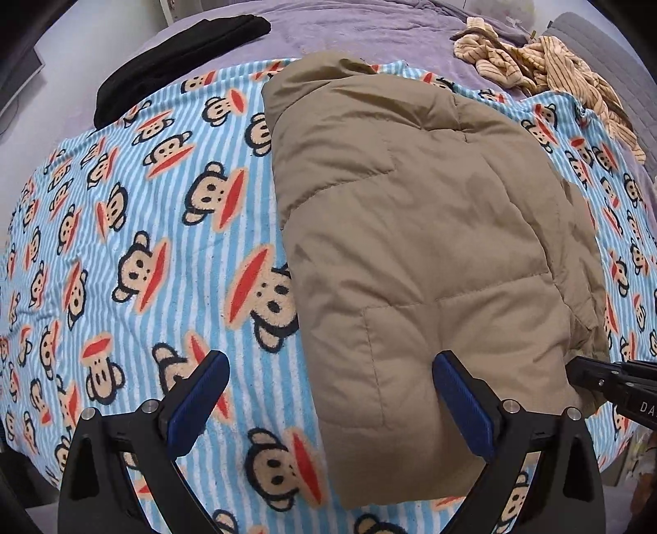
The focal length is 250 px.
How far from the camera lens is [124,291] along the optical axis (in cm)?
19.7

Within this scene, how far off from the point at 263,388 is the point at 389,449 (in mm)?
118

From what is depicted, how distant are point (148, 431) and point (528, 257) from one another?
18.2cm

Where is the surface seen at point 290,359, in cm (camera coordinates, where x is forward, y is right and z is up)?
(19.0, -3.2, -6.1)

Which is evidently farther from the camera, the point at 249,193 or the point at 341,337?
the point at 249,193

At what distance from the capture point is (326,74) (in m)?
0.16

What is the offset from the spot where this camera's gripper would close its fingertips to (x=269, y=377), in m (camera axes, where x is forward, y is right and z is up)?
(0.054, -0.048, -0.041)

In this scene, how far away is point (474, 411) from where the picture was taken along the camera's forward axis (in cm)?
6.5

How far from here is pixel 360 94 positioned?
14.5 cm

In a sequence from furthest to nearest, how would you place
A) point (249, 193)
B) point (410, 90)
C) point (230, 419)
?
point (249, 193)
point (230, 419)
point (410, 90)

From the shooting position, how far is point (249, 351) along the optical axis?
19.1cm

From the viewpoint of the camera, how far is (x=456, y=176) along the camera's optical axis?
0.385ft

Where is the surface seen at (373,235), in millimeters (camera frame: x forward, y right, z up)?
(117, 20, 21)

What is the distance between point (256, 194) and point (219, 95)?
0.747ft

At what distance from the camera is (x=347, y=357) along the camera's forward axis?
11.3 cm

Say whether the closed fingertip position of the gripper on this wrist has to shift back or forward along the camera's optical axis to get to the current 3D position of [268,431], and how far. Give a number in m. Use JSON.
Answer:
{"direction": "forward", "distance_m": 0.042}

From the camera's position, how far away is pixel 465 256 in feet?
0.36

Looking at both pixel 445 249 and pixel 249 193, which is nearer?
pixel 445 249

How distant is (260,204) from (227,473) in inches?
9.93

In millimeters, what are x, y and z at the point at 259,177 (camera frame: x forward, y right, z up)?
(247, -76, 110)

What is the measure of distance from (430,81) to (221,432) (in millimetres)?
584

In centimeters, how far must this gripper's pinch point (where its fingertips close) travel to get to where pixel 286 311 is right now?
8.0

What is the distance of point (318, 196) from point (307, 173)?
0.83 inches

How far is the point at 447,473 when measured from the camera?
87mm

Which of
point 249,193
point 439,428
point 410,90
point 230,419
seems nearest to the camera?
point 439,428

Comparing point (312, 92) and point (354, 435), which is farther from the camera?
point (312, 92)

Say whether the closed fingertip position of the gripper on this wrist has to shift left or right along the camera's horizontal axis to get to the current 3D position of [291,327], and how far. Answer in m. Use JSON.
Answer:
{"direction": "left", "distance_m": 0.031}
